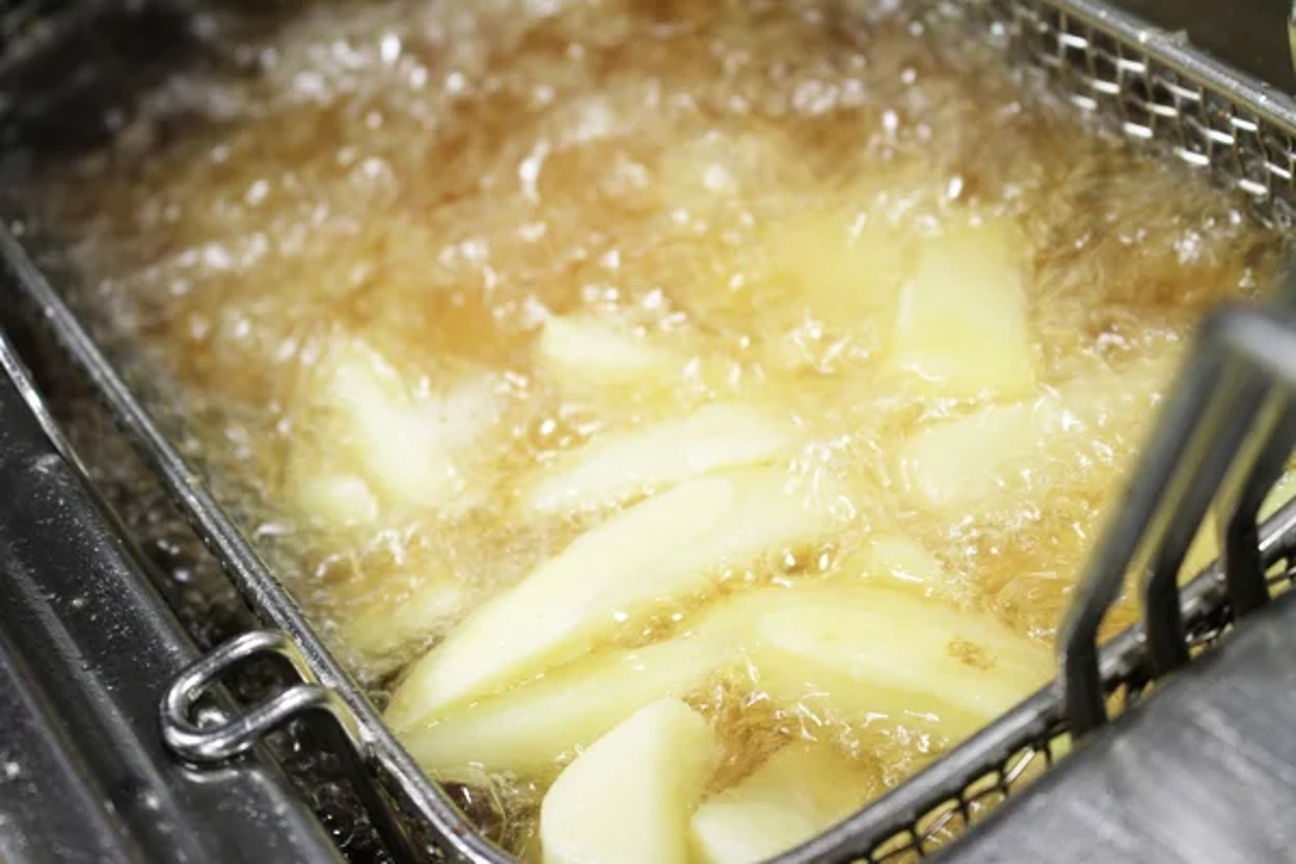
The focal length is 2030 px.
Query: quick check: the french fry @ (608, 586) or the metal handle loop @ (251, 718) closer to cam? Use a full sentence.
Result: Of the french fry @ (608, 586) and the metal handle loop @ (251, 718), nearest the camera position is the metal handle loop.
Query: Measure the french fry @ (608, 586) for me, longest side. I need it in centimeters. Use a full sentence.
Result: The longest side of the french fry @ (608, 586) is approximately 9.2 cm.
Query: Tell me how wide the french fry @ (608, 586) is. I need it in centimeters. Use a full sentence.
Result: Width-wise, the french fry @ (608, 586) comes in at 1.9 cm.
